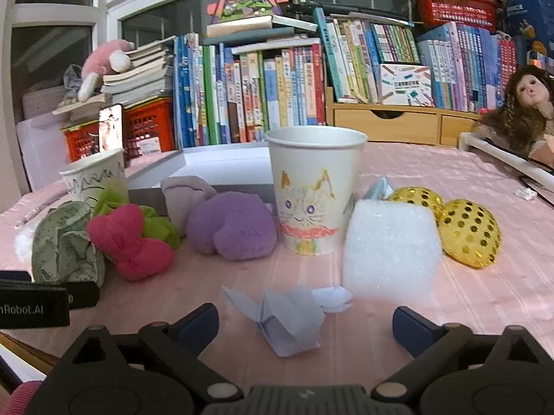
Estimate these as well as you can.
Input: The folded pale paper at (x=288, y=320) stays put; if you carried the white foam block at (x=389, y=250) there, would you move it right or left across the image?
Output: left
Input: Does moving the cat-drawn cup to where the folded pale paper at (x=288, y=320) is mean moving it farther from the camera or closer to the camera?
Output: closer
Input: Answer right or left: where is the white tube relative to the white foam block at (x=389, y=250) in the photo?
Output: right
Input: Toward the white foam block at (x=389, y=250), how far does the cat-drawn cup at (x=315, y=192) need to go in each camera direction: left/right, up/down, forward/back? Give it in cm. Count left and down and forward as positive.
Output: (-3.9, +3.7, -3.8)
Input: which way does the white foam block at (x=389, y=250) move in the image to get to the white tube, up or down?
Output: up
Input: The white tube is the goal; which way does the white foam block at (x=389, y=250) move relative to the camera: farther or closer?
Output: farther
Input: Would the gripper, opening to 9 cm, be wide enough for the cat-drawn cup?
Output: yes
